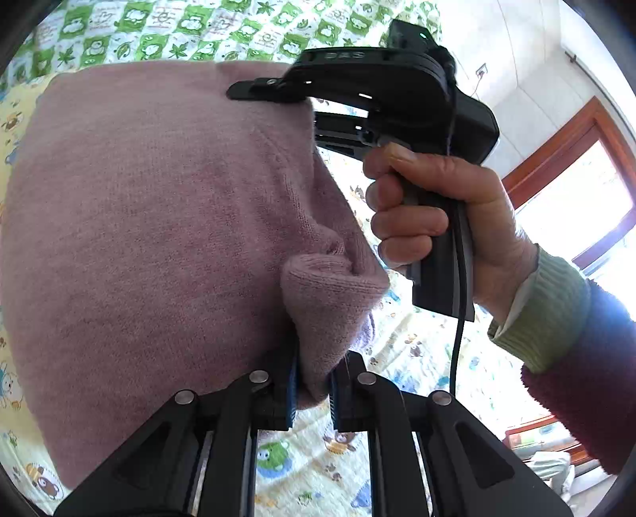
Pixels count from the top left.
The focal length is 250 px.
The distance between the camera and the surface at (250, 169) comes out to 12 cm.
Comparing the surface at (222, 154) and the surface at (194, 407), the smaller distance from the camera belongs to the surface at (194, 407).
Between the surface at (358, 387) and the surface at (311, 474), the greater distance from the camera belongs to the surface at (311, 474).
The camera sees the surface at (280, 383) at a depth of 7 cm.
The surface at (365, 397) sits 7 cm from the camera.
The distance separating the surface at (194, 407) and the surface at (250, 169) is roughly 11 cm.
